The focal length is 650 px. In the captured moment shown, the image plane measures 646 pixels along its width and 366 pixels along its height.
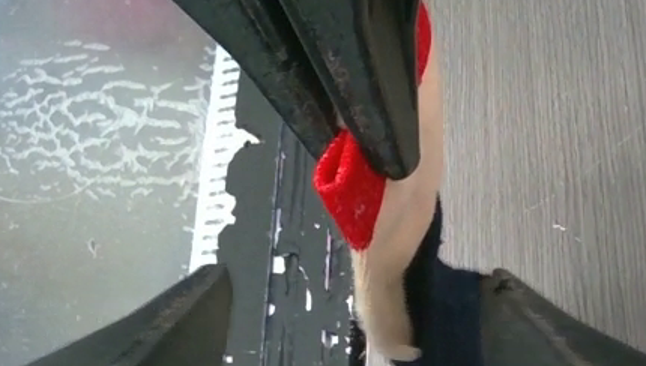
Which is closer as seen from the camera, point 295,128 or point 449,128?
point 295,128

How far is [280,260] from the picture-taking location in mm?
435

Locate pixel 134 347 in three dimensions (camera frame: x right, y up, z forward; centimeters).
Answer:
(-2.7, -2.4, 9.6)

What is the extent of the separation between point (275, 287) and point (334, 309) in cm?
4.6

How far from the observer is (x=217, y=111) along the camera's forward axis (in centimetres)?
50.2

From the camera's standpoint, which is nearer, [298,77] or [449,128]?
[298,77]

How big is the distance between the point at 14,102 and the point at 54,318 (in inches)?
8.83

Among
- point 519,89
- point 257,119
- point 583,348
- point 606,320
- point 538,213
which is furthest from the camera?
point 257,119

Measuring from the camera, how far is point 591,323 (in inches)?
13.22

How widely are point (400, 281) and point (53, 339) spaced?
44.6 centimetres

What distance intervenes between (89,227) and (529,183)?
0.341 meters

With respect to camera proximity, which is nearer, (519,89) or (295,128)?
(295,128)

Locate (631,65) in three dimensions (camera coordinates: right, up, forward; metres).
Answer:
(0.181, 0.069, 0.371)

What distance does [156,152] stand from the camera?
51.6cm

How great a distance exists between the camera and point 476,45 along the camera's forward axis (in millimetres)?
422

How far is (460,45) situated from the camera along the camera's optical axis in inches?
16.85

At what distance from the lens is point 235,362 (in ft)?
1.395

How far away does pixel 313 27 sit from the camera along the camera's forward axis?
95mm

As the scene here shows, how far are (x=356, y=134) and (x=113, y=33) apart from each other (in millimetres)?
527

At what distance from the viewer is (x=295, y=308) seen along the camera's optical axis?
418 millimetres

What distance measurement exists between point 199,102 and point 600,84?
29.4 cm

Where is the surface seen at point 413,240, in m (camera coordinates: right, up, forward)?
(0.018, -0.012, 0.128)

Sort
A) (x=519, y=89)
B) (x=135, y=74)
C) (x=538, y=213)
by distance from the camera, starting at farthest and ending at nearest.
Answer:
(x=135, y=74) → (x=519, y=89) → (x=538, y=213)
